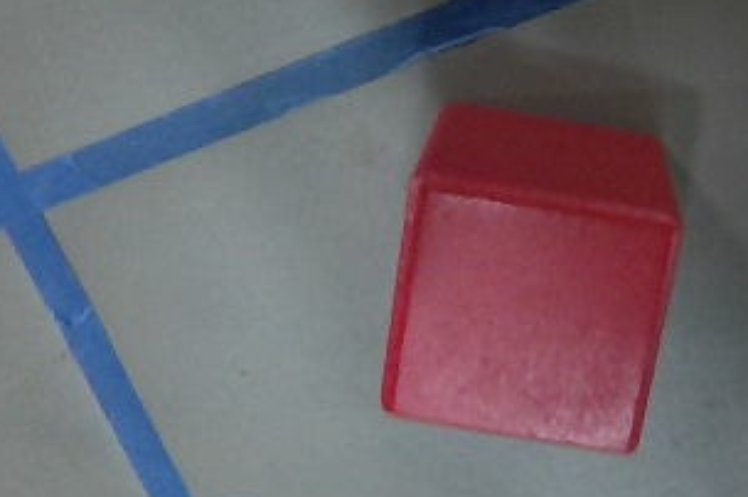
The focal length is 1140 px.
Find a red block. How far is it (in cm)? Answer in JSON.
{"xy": [542, 230], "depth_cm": 20.5}
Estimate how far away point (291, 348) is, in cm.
26.4
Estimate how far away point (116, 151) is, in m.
0.253
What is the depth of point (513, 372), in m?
0.213
